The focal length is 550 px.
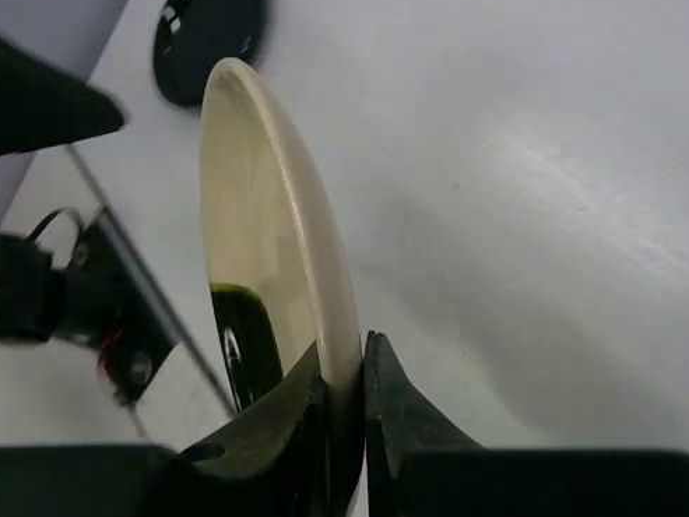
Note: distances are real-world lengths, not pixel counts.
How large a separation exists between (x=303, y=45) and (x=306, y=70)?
2.4 centimetres

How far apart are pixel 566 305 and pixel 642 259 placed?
0.044 metres

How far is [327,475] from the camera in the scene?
0.103 metres

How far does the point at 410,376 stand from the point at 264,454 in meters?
0.275

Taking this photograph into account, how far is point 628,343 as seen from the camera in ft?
0.876

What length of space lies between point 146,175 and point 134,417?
234 millimetres

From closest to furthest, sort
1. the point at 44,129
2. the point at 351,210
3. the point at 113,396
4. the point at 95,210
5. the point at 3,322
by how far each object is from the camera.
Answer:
the point at 44,129 → the point at 351,210 → the point at 3,322 → the point at 113,396 → the point at 95,210

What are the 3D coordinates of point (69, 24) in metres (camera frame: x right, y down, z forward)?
(-0.314, -0.267, 0.648)

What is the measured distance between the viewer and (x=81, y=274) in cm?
51.3

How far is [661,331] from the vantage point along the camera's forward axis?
0.848ft

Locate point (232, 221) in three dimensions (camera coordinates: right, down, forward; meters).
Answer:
(-0.045, -0.015, 0.226)

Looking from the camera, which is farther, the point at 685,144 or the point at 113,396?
the point at 113,396

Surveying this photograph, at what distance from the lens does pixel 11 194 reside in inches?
28.84

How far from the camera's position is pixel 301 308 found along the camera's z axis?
19.7cm

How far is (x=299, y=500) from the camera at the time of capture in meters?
0.078

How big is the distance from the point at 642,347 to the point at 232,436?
0.803 ft

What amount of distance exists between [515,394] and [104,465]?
291 millimetres

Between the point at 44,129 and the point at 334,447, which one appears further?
the point at 44,129

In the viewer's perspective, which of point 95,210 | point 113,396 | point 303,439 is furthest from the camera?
point 95,210

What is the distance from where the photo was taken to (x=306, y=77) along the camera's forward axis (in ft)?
1.440

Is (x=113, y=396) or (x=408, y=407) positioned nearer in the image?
(x=408, y=407)

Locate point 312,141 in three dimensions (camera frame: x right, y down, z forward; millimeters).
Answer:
(-24, -88, 424)

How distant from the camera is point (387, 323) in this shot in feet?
1.160
